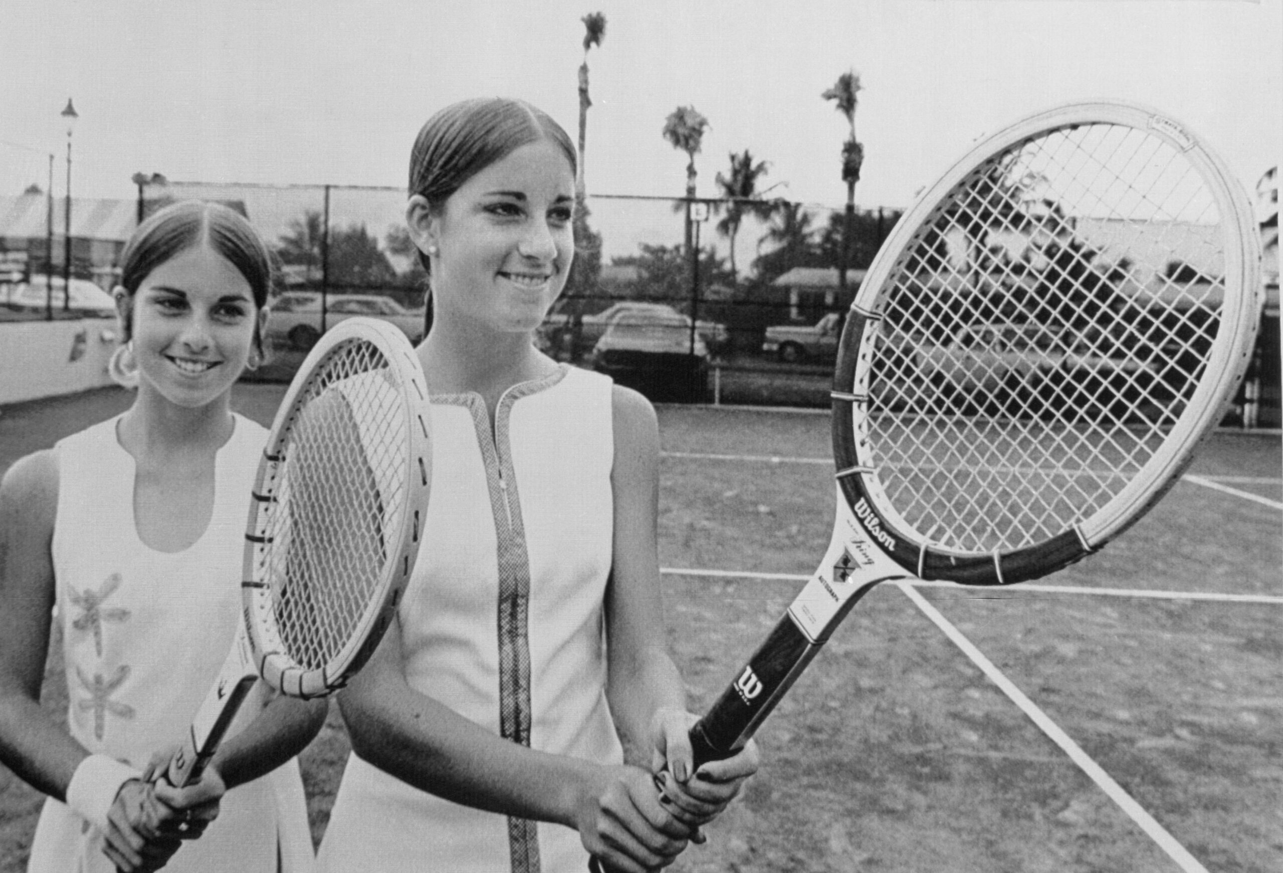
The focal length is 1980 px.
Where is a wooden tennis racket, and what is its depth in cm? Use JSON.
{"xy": [325, 525], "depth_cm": 200.2}
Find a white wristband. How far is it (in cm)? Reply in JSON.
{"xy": [97, 787], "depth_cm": 203.1}
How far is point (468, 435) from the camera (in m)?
2.04
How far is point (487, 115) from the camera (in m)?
1.99
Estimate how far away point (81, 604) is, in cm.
216.4
